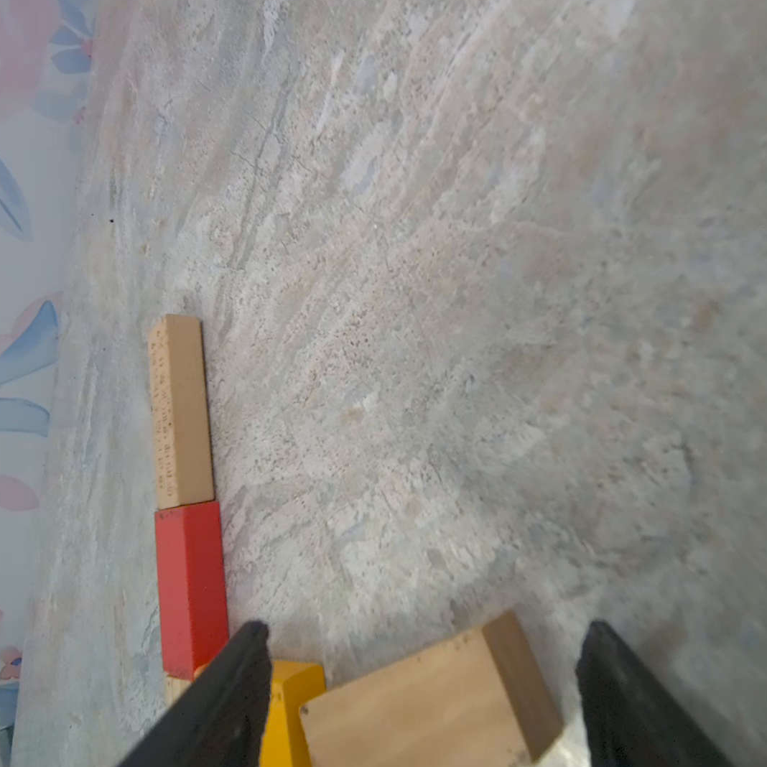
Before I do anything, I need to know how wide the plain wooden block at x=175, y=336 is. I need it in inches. 0.9 in
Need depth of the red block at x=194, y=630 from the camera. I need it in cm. 18.2 cm
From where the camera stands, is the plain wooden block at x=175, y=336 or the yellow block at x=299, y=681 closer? The yellow block
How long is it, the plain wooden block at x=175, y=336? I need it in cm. 7.4 cm
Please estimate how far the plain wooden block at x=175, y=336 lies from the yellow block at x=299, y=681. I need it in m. 0.136 m
